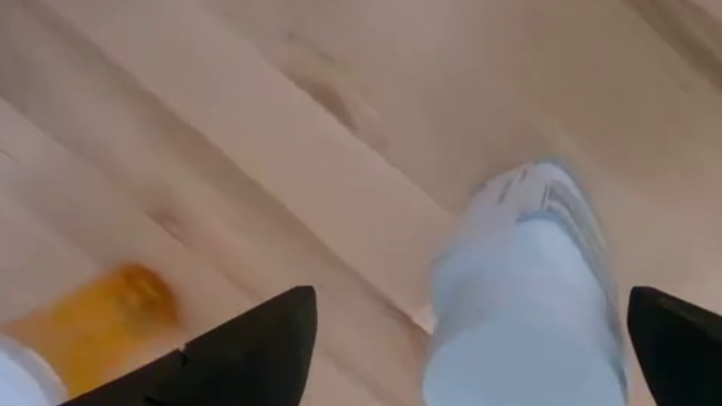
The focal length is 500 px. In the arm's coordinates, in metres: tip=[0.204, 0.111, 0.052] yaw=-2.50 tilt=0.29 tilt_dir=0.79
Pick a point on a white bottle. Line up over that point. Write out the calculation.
White bottle: at (527, 342)
Going straight down, the gripper lands at: (479, 303)
Error right in the picture ~ 0.012 m
Error up in the picture ~ 0.007 m (measured in the arm's xy plane; from this camera angle, the point appears below the landing spot)
Picture right, in the arm's axes = (cos(yaw), sin(yaw)) = (cos(-2.50), sin(-2.50)) = (-0.801, -0.598)
Picture up, in the arm's axes = (-sin(yaw), cos(yaw)) = (0.598, -0.801)
Move = error right * picture right + error up * picture up = 0.012 * (-0.801, -0.598) + 0.007 * (0.598, -0.801) = (-0.005, -0.013) m
New position = tip + move = (0.204, 0.111) + (-0.005, -0.013) = (0.199, 0.098) m
Distance to move = sqrt((-0.005)**2 + (-0.013)**2) = 0.014 m
Lined up before moving (within 0.02 m)? 0.014 < 0.02, so yes
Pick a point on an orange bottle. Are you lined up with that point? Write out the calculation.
Orange bottle: at (87, 327)
Going straight down, the gripper lands at: (479, 303)
Error right in the picture ~ -0.157 m
Error up in the picture ~ -0.054 m
Picture right, in the arm's axes = (cos(yaw), sin(yaw)) = (cos(-2.50), sin(-2.50)) = (-0.801, -0.598)
Picture up, in the arm's axes = (-sin(yaw), cos(yaw)) = (0.598, -0.801)
Move = error right * picture right + error up * picture up = -0.157 * (-0.801, -0.598) + (-0.054) * (0.598, -0.801) = (0.093, 0.137) m
New position = tip + move = (0.204, 0.111) + (0.093, 0.137) = (0.297, 0.248) m
Distance to move = sqrt(0.093**2 + 0.137**2) = 0.166 m
Lined up (within 0.02 m)? 0.166 >= 0.02, so no
